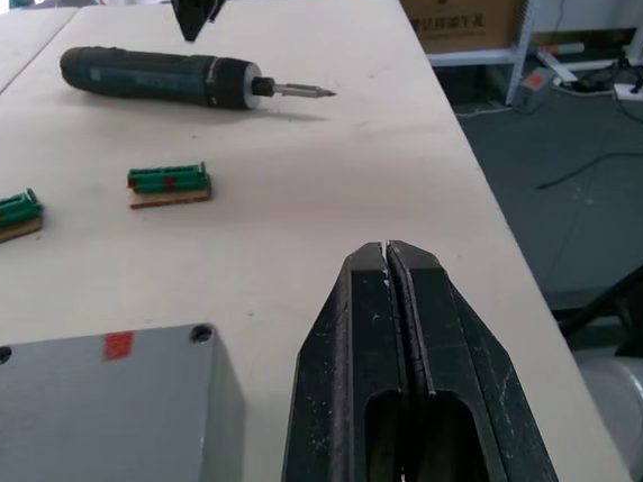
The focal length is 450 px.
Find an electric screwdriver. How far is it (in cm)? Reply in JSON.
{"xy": [213, 81], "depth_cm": 34.0}
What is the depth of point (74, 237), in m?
0.262
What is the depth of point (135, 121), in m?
0.351
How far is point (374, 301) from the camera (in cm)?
7.0
